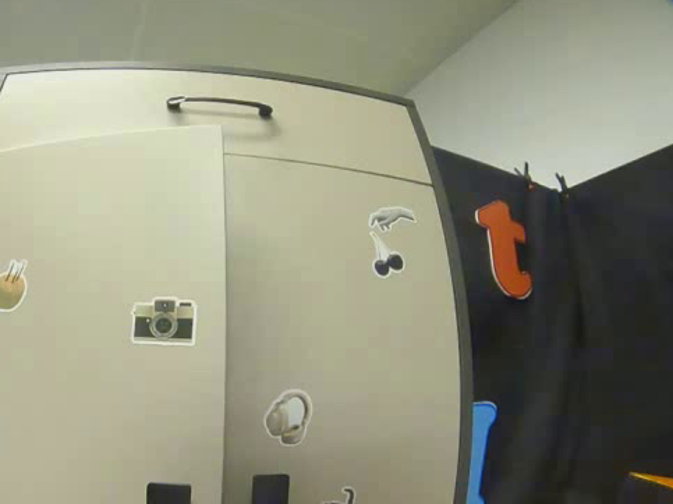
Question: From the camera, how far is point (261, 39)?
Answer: I'd estimate 1722 mm.

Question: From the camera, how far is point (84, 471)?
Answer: I'd estimate 218 mm.

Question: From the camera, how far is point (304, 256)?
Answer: I'd estimate 397 mm.

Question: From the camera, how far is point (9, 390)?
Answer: I'd estimate 227 mm.

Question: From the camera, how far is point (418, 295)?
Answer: I'd estimate 423 mm.

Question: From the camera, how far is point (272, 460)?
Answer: I'd estimate 307 mm.

